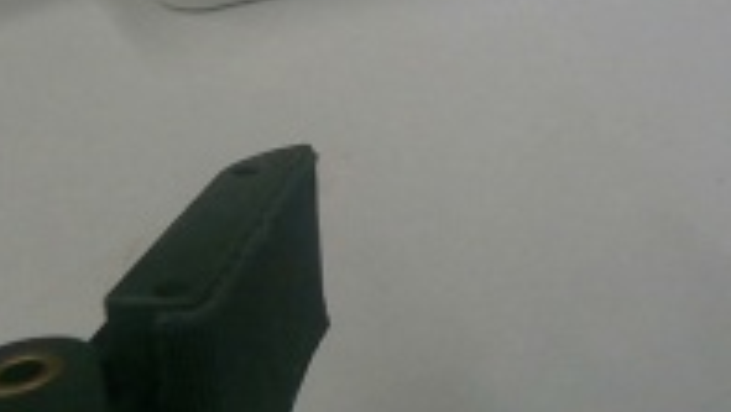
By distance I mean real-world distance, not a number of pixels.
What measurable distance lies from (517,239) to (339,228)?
0.128 feet

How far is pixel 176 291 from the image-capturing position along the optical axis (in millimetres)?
72

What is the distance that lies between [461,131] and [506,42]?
0.116 feet

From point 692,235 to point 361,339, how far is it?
0.242 feet

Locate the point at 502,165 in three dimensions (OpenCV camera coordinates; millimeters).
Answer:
(32, -10, 186)

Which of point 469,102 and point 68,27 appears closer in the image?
point 469,102

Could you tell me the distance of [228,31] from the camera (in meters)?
0.227

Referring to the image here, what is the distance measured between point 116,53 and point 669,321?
158 millimetres

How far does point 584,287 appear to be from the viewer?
0.164m

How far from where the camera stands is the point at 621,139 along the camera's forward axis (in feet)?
0.615

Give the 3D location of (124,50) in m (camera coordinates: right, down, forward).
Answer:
(-0.064, -0.042, 0.226)

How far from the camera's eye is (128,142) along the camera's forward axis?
203mm

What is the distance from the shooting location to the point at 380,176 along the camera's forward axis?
0.188 m

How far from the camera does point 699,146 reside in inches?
7.23

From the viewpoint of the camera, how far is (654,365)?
151mm

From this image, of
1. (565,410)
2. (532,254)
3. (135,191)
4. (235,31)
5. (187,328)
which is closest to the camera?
(187,328)

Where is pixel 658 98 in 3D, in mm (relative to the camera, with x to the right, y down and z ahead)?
(74, -27, 195)

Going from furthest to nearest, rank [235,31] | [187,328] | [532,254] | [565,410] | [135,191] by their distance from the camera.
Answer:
[235,31]
[135,191]
[532,254]
[565,410]
[187,328]

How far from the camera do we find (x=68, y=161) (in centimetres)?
20.2

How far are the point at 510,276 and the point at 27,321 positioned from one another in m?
0.098

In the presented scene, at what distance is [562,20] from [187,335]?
6.86 inches

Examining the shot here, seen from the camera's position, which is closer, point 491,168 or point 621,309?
point 621,309

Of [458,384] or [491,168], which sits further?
[491,168]
